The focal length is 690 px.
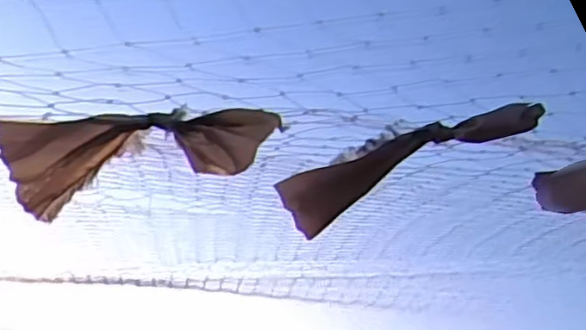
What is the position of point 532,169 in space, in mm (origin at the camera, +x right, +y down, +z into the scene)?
(129, 2, 376)

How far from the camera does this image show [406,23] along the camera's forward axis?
0.810 feet

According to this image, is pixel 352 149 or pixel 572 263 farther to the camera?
pixel 572 263

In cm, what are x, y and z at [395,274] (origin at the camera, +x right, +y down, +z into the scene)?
(11.4, 12.1, 77.4)

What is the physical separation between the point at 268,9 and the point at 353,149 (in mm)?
99

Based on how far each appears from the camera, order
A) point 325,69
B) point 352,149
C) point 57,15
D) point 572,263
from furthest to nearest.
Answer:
point 572,263, point 352,149, point 325,69, point 57,15

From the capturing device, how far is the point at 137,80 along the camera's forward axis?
244mm

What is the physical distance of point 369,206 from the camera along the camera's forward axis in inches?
20.88

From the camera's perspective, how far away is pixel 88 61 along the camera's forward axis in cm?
23.5

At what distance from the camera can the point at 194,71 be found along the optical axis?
24.6 centimetres

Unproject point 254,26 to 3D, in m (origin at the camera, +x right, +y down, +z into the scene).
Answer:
(-0.013, -0.048, 0.238)

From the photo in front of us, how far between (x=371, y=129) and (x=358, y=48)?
62mm

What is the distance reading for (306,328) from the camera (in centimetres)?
111.2

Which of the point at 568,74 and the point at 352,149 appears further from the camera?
the point at 352,149

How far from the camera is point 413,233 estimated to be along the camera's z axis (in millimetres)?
612

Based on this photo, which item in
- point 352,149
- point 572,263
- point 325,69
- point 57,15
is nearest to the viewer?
point 57,15

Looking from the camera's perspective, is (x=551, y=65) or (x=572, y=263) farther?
(x=572, y=263)

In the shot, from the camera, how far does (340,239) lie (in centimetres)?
66.4

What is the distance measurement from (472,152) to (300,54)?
133mm

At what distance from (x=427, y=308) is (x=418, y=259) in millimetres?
156

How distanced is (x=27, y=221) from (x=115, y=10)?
2.509 ft

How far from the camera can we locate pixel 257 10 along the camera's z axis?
0.772 ft

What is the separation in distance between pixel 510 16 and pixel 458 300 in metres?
0.623
